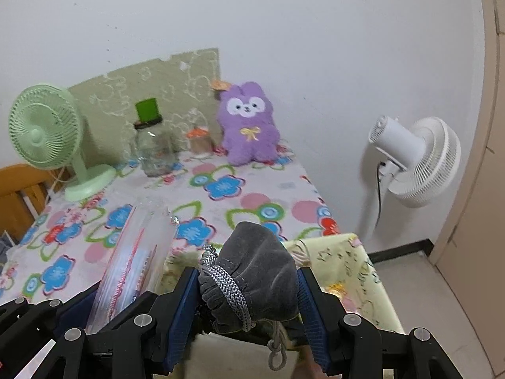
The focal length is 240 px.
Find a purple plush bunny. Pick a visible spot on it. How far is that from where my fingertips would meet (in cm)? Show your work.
Where the fingertips would meet: at (248, 278), depth ≈ 12.9 cm
Purple plush bunny: at (249, 122), depth ≈ 53.4 cm
Ahead = object depth - fingertip depth = 53.4 - 12.9 = 40.5 cm
Right of the fingertips ≈ 0.5 cm
Down from the fingertips ≈ -24.0 cm
Straight-line distance = √(ahead² + right² + down²) = √(40.5² + 0.5² + (-24.0)²) = 47.1 cm
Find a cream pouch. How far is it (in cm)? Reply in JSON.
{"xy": [237, 371], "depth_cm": 16.7}
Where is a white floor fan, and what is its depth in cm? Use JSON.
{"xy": [415, 161], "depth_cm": 54.5}
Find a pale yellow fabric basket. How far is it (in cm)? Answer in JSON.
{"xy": [364, 268], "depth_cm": 19.0}
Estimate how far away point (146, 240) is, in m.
0.145
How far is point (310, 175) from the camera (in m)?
0.775
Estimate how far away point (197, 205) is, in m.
0.450
